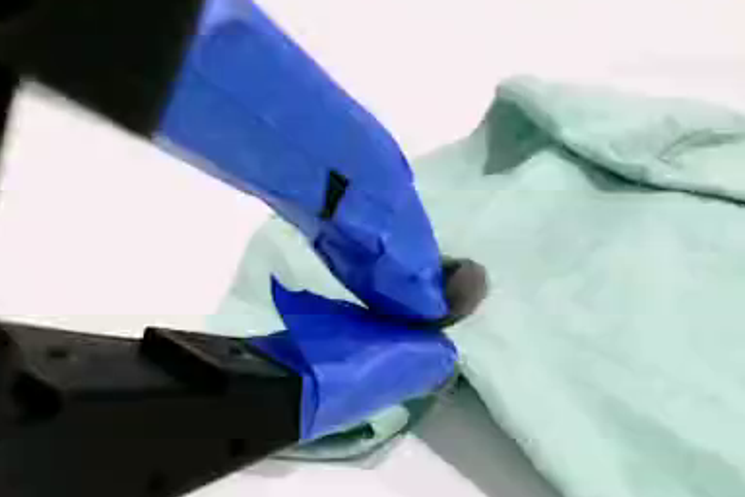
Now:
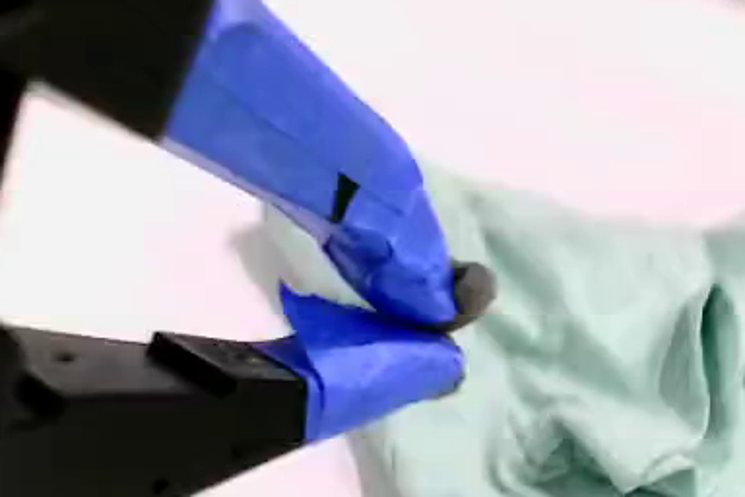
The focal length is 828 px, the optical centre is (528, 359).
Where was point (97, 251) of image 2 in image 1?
[195, 275]
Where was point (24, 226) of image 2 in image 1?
[125, 267]
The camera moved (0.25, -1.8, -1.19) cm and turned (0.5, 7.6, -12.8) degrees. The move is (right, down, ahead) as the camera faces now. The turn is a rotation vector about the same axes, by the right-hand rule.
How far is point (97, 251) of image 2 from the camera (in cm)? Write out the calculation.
Match in image 1: (195, 275)
Lens distortion: too large to triangulate
Depth ~ 28.0 cm
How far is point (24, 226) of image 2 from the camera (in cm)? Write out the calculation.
Match in image 1: (125, 267)
Lens distortion: too large to triangulate
Depth ~ 28.6 cm
